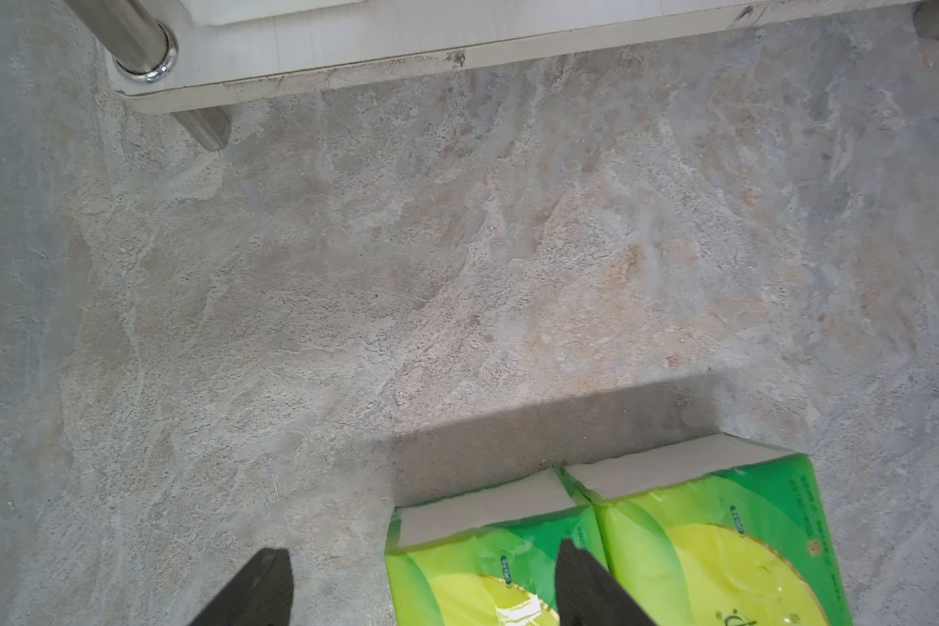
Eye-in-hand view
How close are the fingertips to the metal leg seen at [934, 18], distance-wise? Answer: About 16.1 inches.
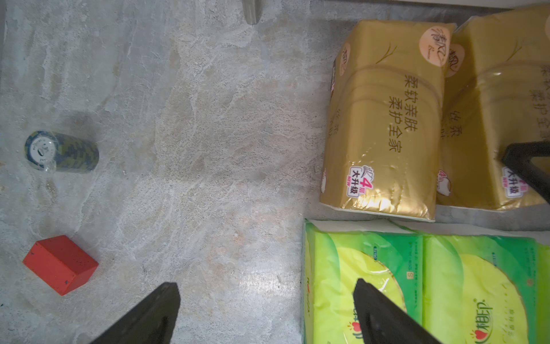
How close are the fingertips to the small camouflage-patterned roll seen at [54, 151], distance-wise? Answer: About 9.7 inches.
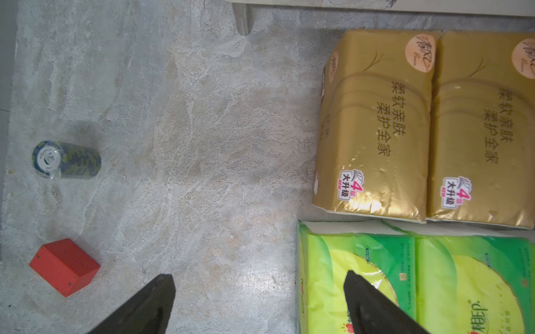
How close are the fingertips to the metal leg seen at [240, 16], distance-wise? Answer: About 9.8 inches.
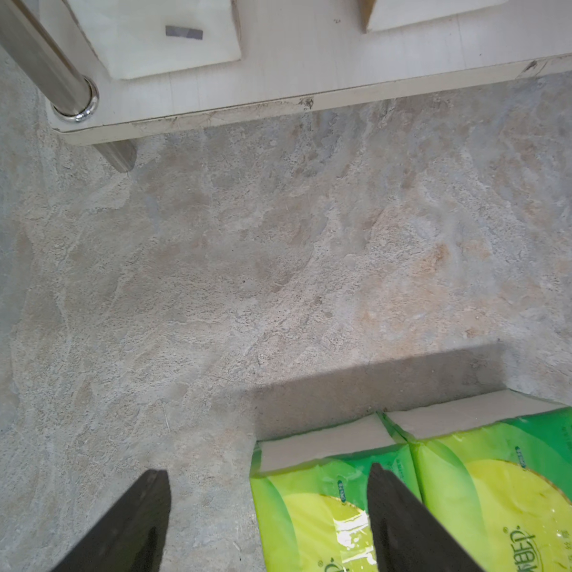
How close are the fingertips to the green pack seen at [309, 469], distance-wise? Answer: About 3.8 inches.
